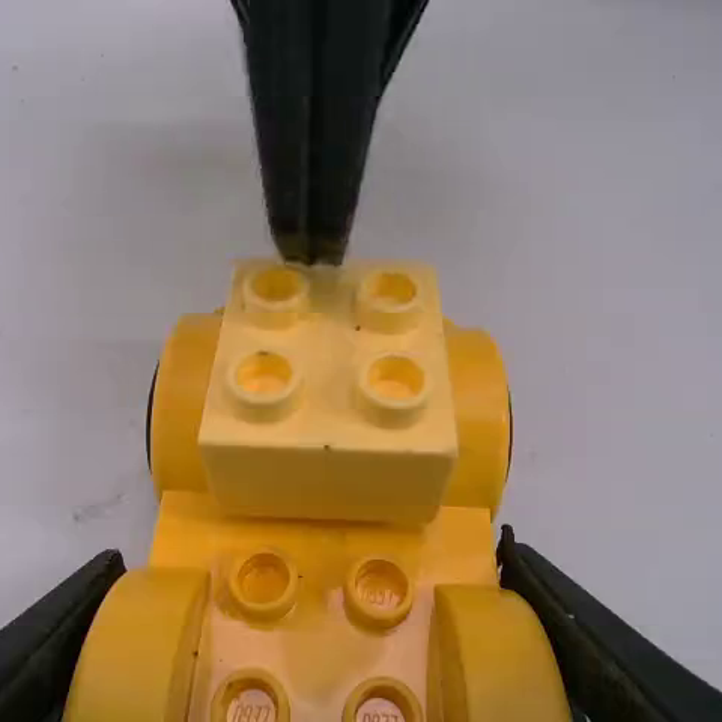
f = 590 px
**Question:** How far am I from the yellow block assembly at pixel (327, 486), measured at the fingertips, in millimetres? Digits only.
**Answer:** 26

